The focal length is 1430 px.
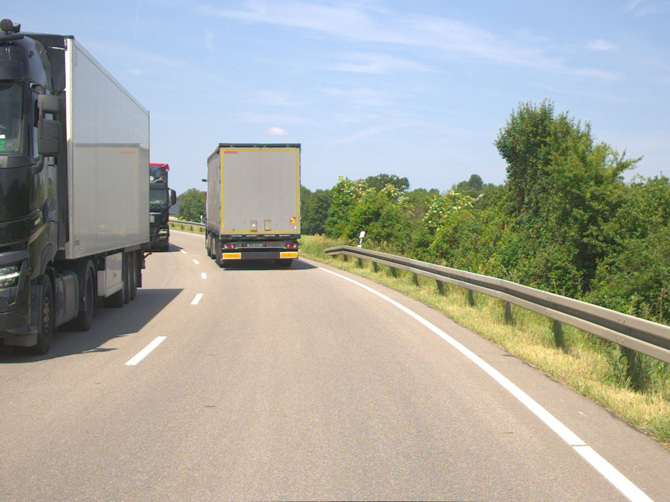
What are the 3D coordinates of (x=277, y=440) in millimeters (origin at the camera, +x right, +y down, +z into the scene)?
(-415, 1352, 10305)

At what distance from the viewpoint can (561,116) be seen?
40.7 meters

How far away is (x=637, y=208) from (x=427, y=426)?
84.4 ft

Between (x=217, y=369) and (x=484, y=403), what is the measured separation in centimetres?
379

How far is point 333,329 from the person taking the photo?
826 inches

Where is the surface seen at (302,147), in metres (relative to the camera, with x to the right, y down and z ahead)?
(-1.02, -3.17, 44.22)

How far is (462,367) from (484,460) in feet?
20.2

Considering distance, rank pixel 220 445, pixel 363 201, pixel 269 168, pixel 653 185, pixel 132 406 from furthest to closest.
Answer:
pixel 363 201, pixel 269 168, pixel 653 185, pixel 132 406, pixel 220 445

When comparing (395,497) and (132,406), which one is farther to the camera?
(132,406)

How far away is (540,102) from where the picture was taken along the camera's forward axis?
41270mm

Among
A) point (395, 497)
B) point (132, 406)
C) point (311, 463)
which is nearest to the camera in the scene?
point (395, 497)

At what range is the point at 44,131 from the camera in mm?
18806

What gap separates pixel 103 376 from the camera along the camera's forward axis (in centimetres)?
1462

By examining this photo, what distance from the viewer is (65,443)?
10184mm

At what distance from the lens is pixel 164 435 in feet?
34.5

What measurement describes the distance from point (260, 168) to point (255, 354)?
27.3 metres

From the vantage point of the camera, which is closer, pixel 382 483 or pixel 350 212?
pixel 382 483

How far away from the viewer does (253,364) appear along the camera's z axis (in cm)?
1579

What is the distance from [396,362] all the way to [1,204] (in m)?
5.01

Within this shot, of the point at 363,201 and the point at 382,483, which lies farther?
the point at 363,201

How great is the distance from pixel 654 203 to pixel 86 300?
65.5 ft

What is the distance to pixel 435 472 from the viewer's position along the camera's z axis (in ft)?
29.5

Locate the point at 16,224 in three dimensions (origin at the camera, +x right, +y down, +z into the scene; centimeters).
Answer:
(-372, -31, 1687)
